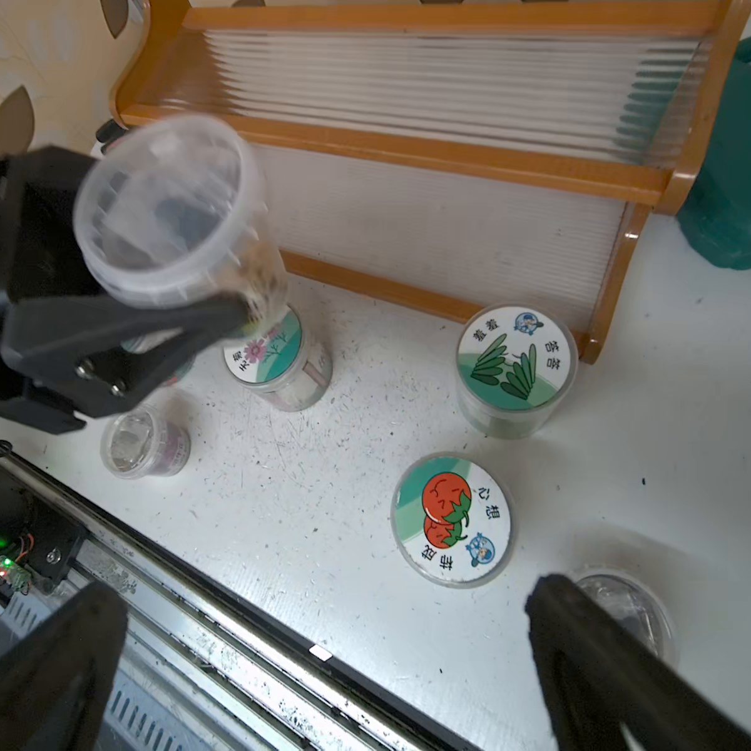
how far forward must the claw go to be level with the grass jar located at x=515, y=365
21.4 cm
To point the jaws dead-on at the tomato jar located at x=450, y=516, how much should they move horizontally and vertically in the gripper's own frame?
right: 9.0 cm and down: 12.5 cm
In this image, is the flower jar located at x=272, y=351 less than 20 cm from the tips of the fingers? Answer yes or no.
no
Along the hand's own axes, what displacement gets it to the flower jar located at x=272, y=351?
left: 4.2 cm, down: 6.7 cm and forward: 27.7 cm
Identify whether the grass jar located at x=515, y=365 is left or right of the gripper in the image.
right
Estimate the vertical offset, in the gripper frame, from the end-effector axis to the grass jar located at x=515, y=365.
down: 4.8 cm
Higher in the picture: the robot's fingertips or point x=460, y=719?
the robot's fingertips
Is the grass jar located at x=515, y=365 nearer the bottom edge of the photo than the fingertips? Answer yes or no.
no
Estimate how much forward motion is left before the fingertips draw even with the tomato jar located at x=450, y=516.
15.2 cm
